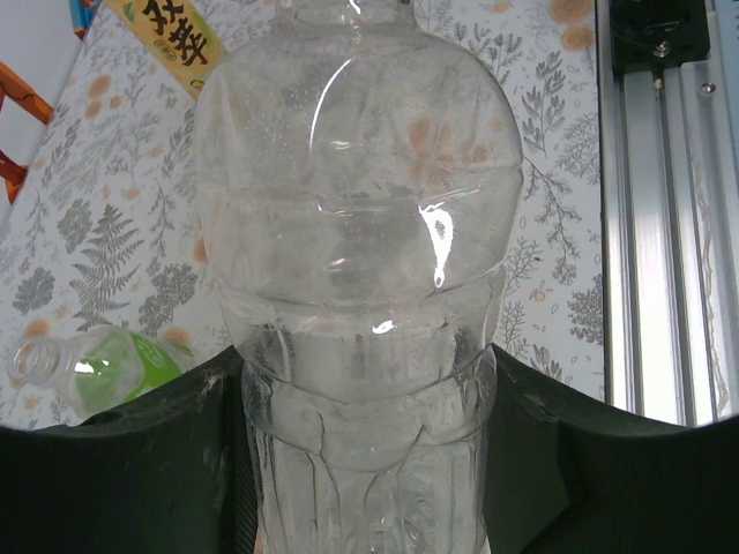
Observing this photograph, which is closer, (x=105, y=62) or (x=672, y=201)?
(x=672, y=201)

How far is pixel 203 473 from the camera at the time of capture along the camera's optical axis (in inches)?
3.24

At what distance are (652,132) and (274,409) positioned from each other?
15.57 inches

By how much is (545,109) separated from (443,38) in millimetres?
140

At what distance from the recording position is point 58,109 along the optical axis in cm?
64.4

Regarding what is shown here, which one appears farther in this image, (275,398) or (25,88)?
(25,88)

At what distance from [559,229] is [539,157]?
70 mm

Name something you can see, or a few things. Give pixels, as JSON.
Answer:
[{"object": "colourless bottle", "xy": [358, 231]}]

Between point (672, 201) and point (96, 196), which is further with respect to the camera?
point (96, 196)

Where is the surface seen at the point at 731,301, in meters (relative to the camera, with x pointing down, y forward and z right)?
(0.016, 0.309, 0.253)

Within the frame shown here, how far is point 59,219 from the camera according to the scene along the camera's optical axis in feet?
1.837

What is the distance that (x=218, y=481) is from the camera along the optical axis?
0.089 metres

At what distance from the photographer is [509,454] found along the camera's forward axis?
0.090m

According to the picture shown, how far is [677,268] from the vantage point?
12.87 inches

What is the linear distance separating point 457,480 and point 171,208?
48.2 cm

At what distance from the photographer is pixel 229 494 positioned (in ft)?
0.312

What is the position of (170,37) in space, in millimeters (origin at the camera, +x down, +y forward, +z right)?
(-225, 418, -182)

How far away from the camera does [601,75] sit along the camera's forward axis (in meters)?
0.397
